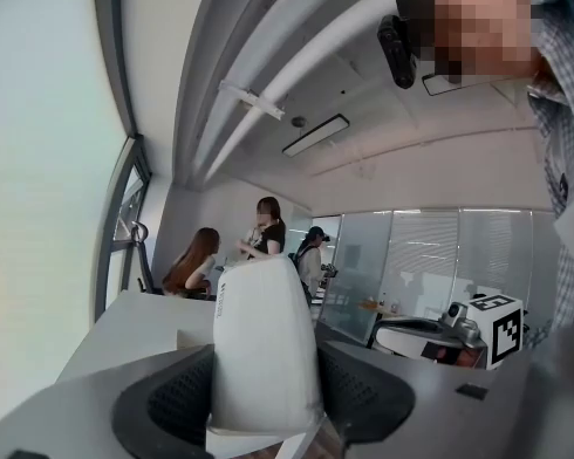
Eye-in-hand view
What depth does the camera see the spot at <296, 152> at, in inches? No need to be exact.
113 in
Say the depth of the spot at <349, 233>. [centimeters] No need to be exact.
362 cm
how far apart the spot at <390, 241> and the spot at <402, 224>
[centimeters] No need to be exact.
36 cm
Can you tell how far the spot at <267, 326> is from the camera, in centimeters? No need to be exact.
8 cm
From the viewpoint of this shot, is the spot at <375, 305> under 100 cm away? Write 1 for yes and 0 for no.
0
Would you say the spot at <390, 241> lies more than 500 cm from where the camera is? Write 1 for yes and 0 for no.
0
